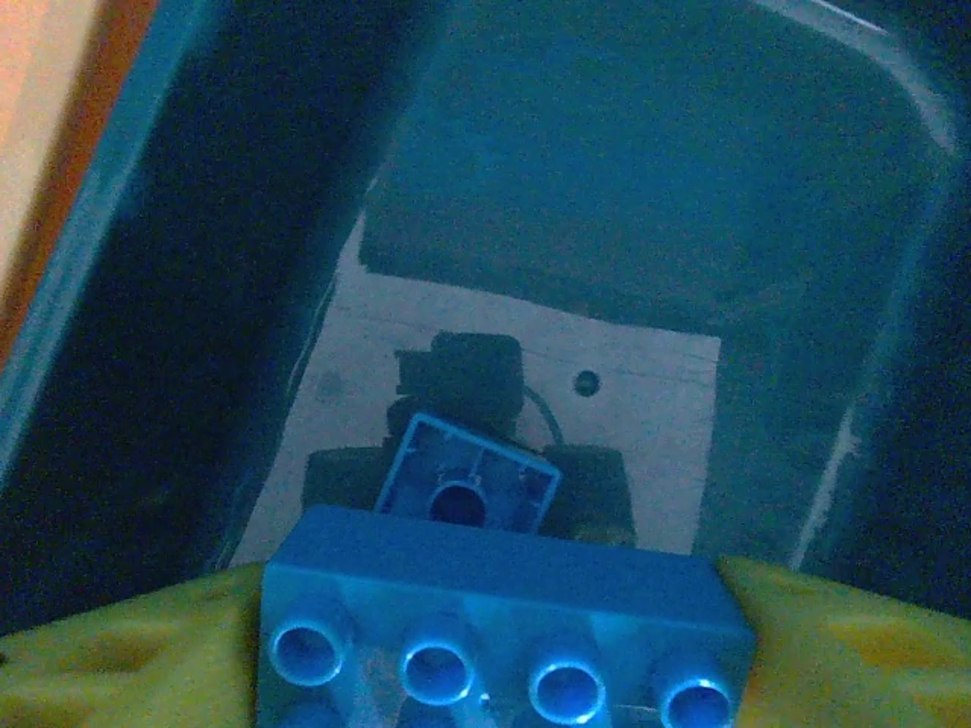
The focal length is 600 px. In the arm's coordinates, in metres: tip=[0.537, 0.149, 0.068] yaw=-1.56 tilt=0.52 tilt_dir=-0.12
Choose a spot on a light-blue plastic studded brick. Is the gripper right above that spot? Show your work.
Light-blue plastic studded brick: at (399, 622)
Where the gripper would land: (496, 590)
Error right in the picture ≈ -0.013 m
Error up in the picture ≈ 0.001 m
Picture right, in the arm's axes = (cos(yaw), sin(yaw)) = (cos(-1.56), sin(-1.56)) = (0.011, -1.000)
Picture up, in the arm's axes = (-sin(yaw), cos(yaw)) = (1.000, 0.011)
Move = error right · picture right + error up · picture up = -0.013 · (0.011, -1.000) + 0.001 · (1.000, 0.011) = (0.001, 0.013) m
New position = tip + move = (0.537, 0.149) + (0.001, 0.013) = (0.538, 0.162) m
Distance to move = √(0.001² + 0.013²) = 0.013 m
Lined up (within 0.02 m)? 0.013 < 0.02, so yes
